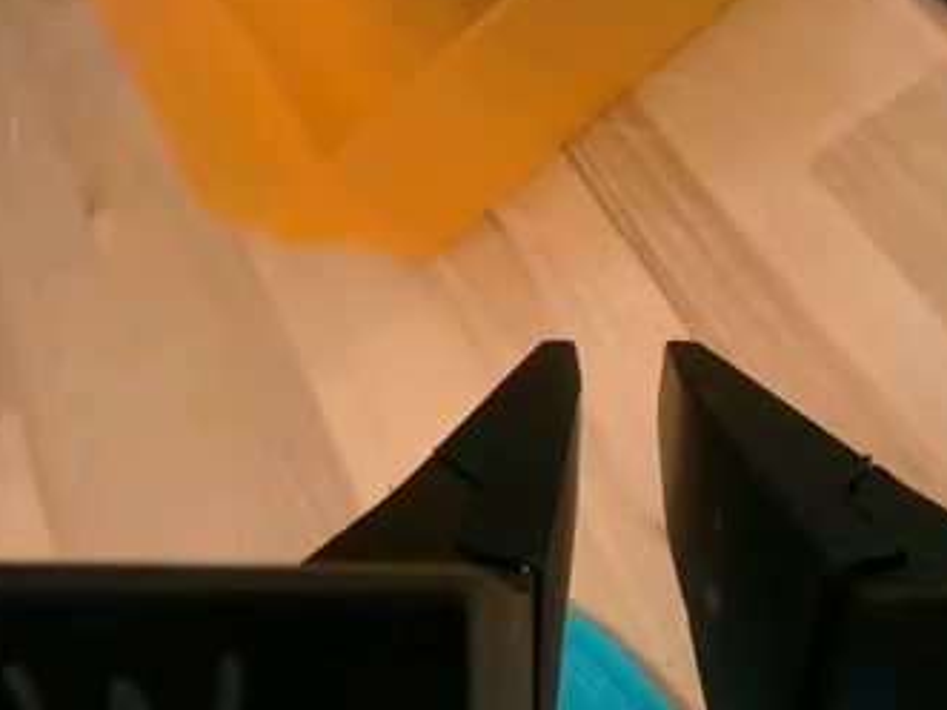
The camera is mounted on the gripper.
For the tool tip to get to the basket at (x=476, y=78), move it 1 inch left, 1 inch up and 4 inches forward.
